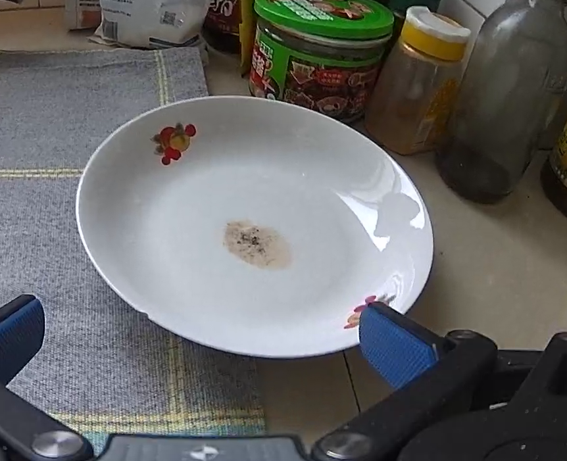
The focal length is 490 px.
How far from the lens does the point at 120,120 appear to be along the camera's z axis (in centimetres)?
32.1

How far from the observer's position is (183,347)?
214mm

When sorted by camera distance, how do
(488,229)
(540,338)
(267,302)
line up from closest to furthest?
1. (267,302)
2. (540,338)
3. (488,229)

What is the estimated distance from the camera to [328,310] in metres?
0.235

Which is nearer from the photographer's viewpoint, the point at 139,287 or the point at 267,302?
the point at 139,287

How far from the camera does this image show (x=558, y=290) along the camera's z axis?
0.941 feet

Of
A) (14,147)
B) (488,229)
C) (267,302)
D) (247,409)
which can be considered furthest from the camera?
(488,229)

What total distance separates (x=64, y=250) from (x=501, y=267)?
0.260 meters

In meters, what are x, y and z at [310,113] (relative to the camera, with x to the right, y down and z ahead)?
(0.018, -0.074, 0.307)

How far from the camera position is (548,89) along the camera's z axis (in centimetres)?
26.1

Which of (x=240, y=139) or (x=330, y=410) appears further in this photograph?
(x=240, y=139)

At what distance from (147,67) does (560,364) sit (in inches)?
14.19

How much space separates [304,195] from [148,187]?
3.57 inches

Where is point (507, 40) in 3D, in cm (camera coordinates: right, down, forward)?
(14.1, -11.0, 26.1)

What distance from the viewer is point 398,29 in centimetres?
33.8

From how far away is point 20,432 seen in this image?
0.183ft

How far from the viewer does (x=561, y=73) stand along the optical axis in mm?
252

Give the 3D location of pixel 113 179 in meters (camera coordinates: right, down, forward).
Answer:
(-0.090, -0.026, 0.247)

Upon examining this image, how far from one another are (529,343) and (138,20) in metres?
0.378

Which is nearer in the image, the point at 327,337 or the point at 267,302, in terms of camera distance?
the point at 327,337

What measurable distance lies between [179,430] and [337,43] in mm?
247

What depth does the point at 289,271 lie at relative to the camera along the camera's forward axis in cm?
25.1

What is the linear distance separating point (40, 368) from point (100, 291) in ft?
0.166
